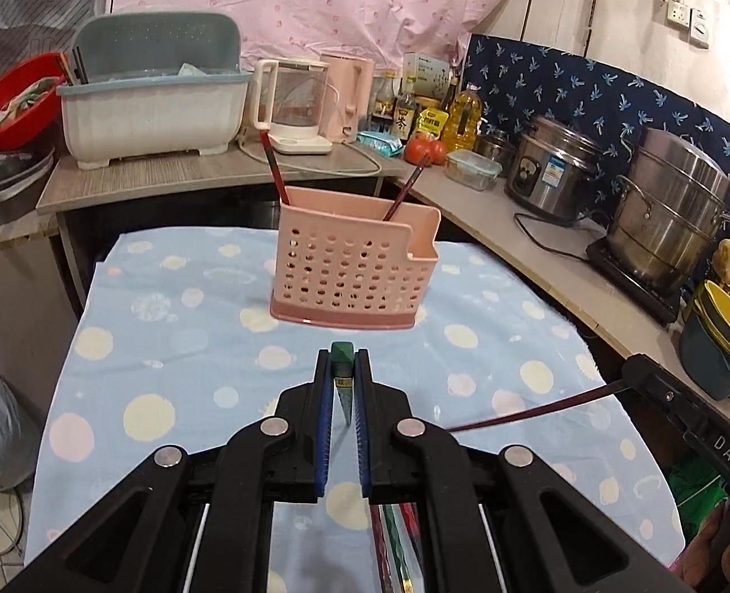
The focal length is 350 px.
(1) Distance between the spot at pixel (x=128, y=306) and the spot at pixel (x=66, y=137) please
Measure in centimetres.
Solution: 41.4 centimetres
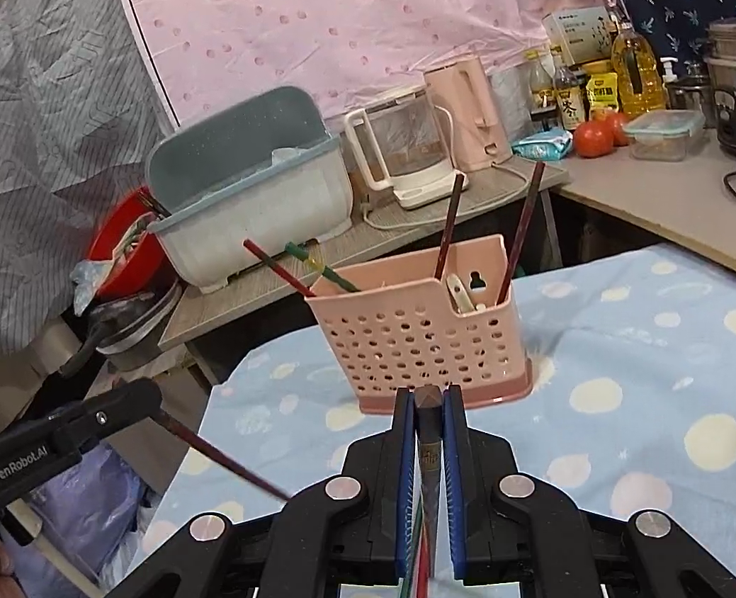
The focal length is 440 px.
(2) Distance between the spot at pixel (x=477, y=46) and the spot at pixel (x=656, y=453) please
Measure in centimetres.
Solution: 103.2 centimetres
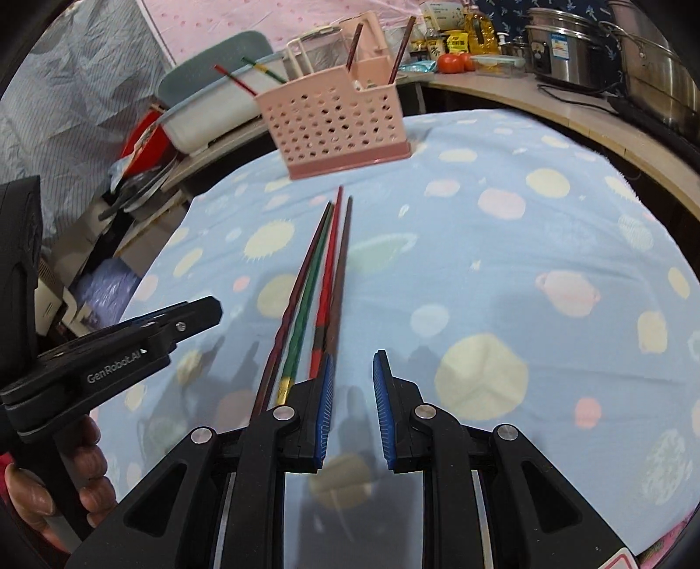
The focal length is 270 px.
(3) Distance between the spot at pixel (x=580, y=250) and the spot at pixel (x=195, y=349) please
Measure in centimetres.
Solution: 34.0 centimetres
